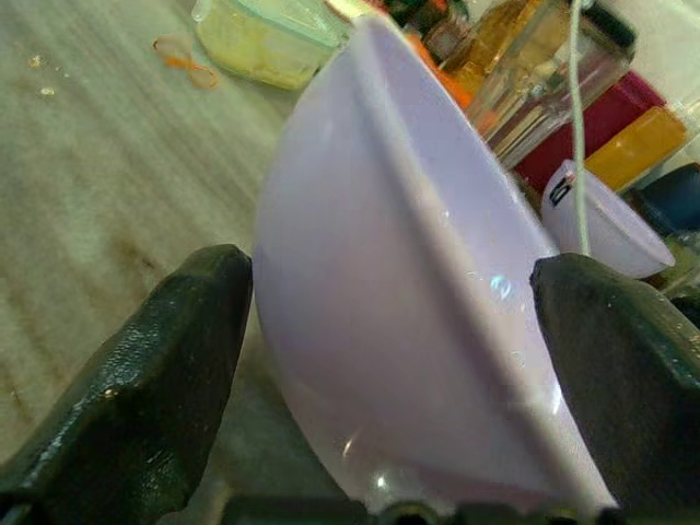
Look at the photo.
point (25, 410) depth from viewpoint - 0.094 m
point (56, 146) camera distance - 0.149 m
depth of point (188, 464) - 0.066 m
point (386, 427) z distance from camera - 0.073 m
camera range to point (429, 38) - 0.579 m
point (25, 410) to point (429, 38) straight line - 0.603 m
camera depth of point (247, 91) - 0.267 m
